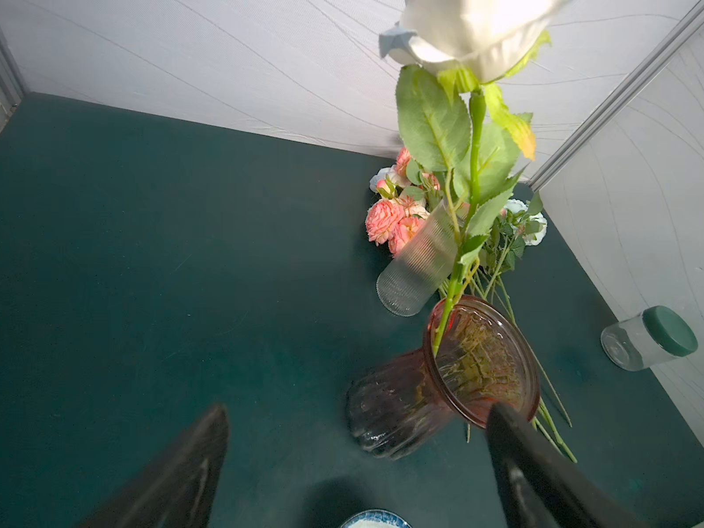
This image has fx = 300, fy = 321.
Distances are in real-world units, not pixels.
Between the spot at pixel <274, 162> and the spot at pixel <609, 211>, the distance is 79.9 centimetres.
The spot at pixel <509, 188> has a depth from the camera of 15.8 centimetres.
The spot at pixel <243, 28> appears at a camera distance of 46.7 centimetres.
Depth-wise, of the spot at pixel <609, 211> and the spot at pixel <93, 129>, the nearer is the spot at pixel <93, 129>.
